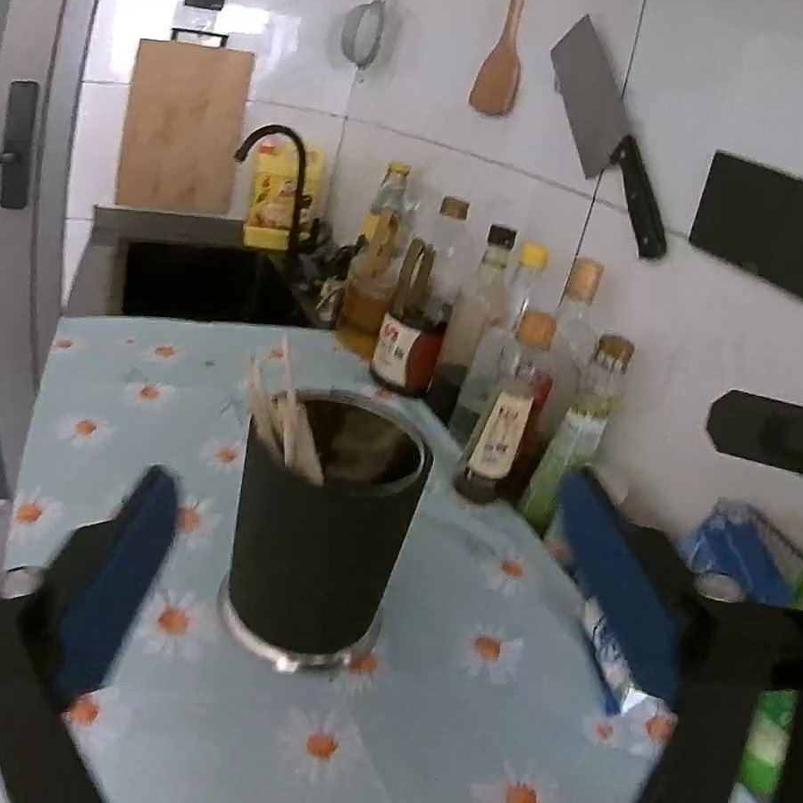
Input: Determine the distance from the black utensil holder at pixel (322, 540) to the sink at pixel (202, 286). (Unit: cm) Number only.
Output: 96.6
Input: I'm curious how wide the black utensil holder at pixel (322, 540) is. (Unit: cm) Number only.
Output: 10.0
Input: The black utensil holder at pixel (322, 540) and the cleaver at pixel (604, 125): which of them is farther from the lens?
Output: cleaver
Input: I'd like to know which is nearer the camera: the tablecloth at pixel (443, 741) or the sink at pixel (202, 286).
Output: tablecloth
